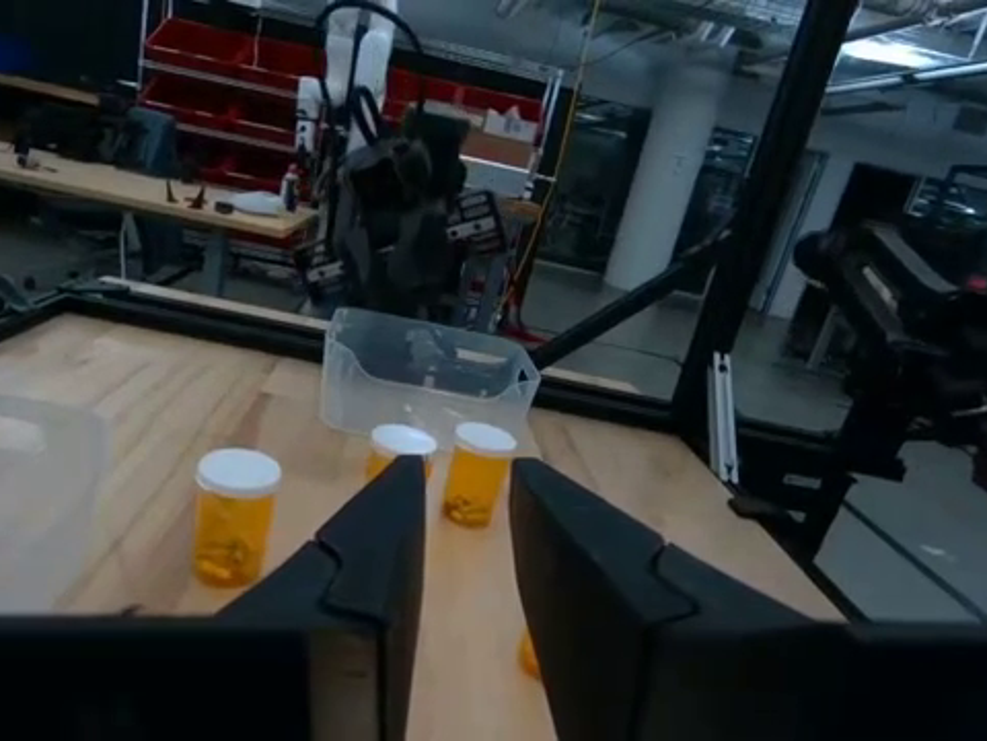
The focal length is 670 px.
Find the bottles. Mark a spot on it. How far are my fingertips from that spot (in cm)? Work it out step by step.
Where the fingertips would meet: pixel (475, 492), depth ≈ 11.0 cm
Bottles: pixel (239, 513), depth ≈ 35.6 cm
Forward = object depth - fingertip depth = 35.6 - 11.0 = 24.6 cm
Right of the fingertips ≈ -10.4 cm
Down from the fingertips ≈ 5.4 cm
Distance = sqrt(forward^2 + right^2 + down^2) = sqrt(24.6^2 + (-10.4)^2 + 5.4^2) = 27.2 cm
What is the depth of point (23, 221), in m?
3.679
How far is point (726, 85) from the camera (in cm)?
477.3
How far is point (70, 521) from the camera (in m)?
0.342
